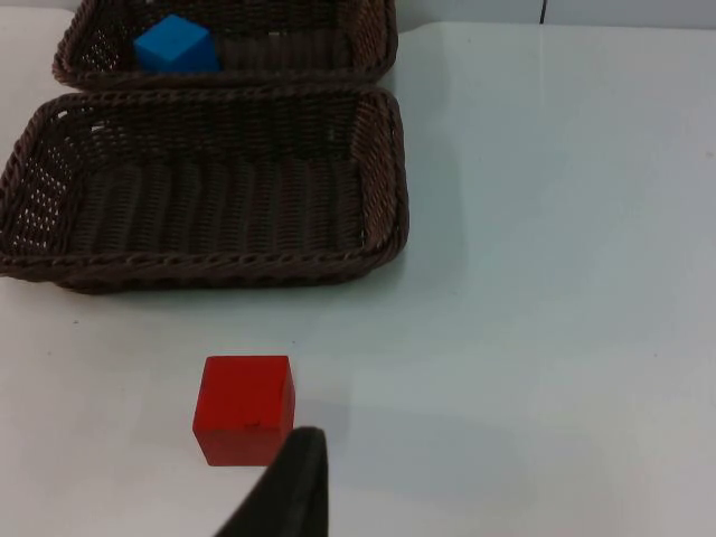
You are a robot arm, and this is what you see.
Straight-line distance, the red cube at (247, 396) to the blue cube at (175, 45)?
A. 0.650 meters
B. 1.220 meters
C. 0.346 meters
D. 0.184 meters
C
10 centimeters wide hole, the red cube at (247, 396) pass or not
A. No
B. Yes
B
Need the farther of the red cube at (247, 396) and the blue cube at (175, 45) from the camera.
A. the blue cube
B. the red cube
A
